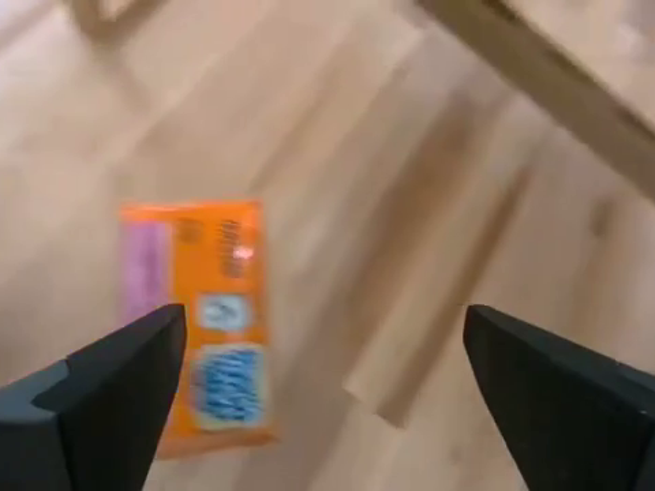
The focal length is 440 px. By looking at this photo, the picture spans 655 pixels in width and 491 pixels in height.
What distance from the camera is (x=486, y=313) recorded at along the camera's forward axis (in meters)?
0.103

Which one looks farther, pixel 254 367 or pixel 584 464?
pixel 254 367

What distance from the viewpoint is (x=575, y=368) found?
7.6 centimetres

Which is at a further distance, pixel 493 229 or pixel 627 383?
pixel 493 229

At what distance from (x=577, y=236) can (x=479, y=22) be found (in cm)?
27.2

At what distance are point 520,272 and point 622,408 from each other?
0.919 ft

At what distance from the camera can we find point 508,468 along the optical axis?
0.289m

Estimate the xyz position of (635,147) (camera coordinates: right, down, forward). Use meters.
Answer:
(0.096, -0.030, 0.145)

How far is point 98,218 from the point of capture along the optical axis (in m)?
0.228

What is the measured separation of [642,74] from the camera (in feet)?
0.473

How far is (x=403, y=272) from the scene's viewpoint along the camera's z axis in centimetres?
28.9

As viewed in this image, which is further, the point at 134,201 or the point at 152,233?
the point at 134,201

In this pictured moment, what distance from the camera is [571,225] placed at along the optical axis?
1.163 feet

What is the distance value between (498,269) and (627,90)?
195 millimetres

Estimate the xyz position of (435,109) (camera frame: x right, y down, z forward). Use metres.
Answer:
(0.079, -0.099, 0.331)

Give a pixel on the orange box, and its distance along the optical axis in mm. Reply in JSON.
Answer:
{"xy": [198, 321], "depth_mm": 120}

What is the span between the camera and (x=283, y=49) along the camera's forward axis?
0.974 ft

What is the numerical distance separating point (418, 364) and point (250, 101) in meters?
0.196
